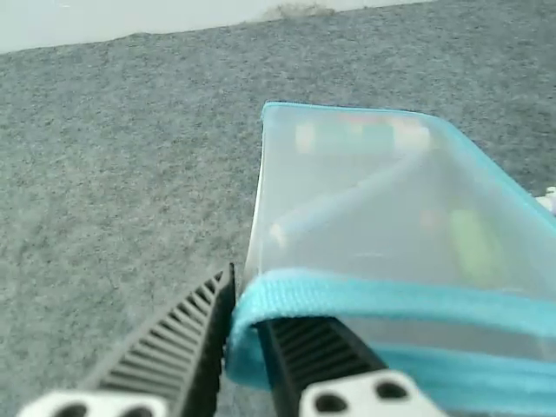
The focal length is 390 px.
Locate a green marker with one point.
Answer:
[469, 242]

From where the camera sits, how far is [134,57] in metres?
0.320

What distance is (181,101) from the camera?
28.5 centimetres

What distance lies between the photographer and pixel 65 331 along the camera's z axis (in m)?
0.195

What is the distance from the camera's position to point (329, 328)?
9.6 cm

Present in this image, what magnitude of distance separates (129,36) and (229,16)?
0.293 feet

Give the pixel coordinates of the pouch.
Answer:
[373,225]

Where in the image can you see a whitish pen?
(339, 203)

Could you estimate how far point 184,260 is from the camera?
21.1 centimetres

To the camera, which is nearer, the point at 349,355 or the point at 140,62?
the point at 349,355

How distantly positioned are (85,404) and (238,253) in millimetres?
141

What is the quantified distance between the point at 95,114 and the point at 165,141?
6.4 centimetres

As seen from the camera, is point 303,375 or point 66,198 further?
point 66,198

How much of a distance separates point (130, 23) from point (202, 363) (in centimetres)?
34.9

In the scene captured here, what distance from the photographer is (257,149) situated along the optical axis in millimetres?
251

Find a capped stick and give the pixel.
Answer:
(360, 134)

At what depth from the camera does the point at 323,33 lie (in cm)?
32.6

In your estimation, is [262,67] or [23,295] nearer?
[23,295]

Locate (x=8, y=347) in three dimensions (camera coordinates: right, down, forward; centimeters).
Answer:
(-13.2, 6.7, 19.2)

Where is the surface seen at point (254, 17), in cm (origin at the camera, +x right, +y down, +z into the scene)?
(-2.0, -17.3, 35.1)

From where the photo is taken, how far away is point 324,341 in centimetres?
9.2
